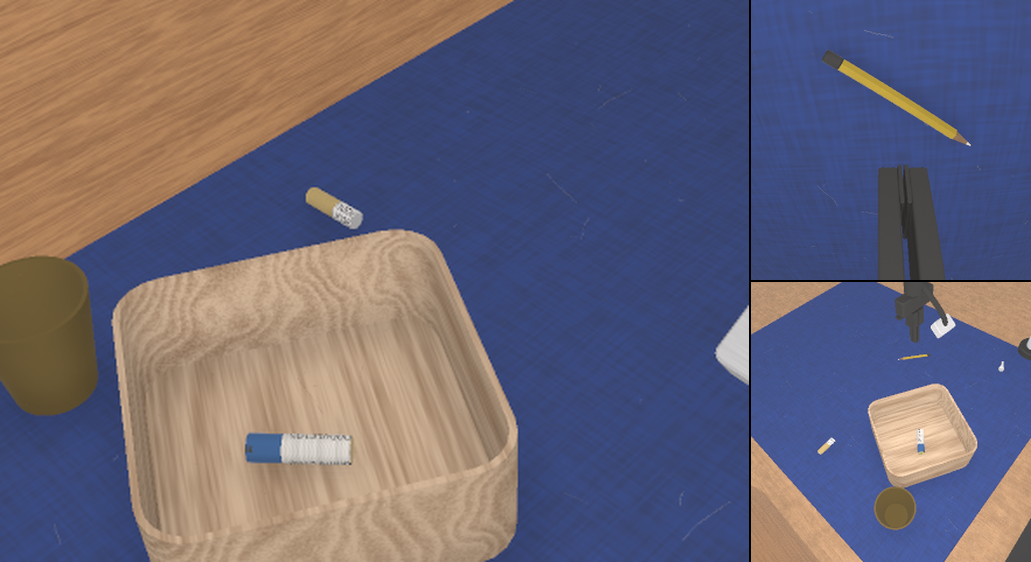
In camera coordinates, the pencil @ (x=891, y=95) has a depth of 15.8 cm.
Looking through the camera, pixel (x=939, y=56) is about 15.1 cm away.
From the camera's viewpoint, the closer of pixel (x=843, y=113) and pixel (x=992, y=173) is pixel (x=843, y=113).
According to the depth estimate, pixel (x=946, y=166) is 19.8 cm from the camera.
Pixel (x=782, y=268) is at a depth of 29.3 cm.
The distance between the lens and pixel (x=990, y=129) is 18.0 cm.
